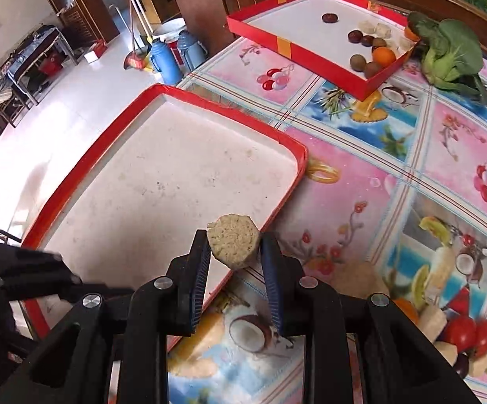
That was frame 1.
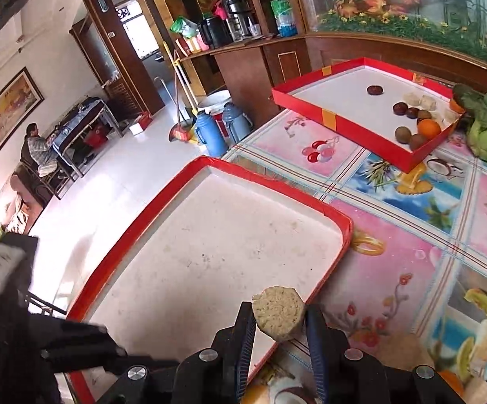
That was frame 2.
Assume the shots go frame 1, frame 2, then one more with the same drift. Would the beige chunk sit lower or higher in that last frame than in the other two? lower
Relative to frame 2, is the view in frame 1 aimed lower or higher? lower
